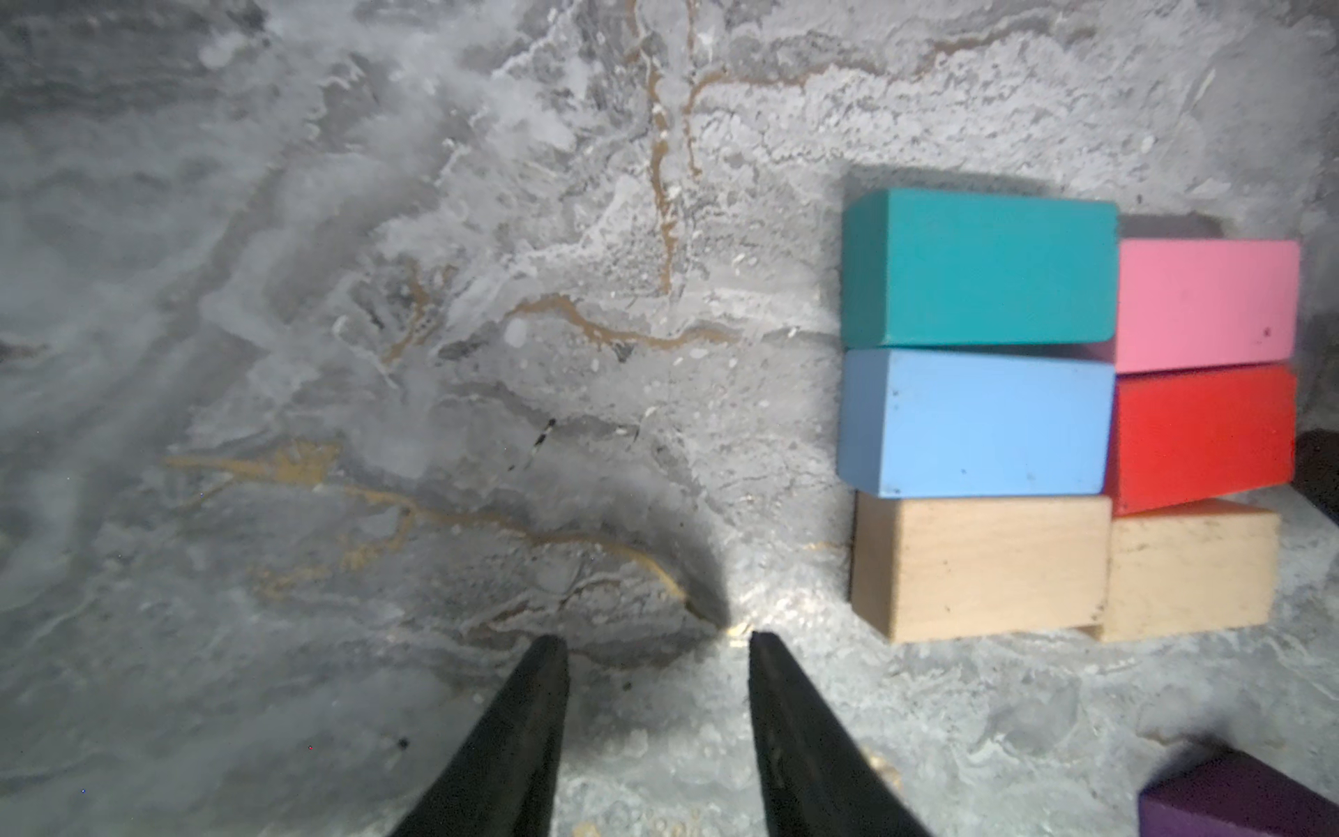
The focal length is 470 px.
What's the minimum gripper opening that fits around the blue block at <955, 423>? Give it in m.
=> 0.028 m
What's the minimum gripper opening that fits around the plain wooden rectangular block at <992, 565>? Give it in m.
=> 0.029 m
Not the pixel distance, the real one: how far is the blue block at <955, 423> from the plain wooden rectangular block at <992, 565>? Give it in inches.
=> 1.3 in
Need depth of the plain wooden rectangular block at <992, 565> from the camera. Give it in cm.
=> 10.2 cm
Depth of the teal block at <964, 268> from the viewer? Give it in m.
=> 0.095 m
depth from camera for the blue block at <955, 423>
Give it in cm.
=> 9.7 cm
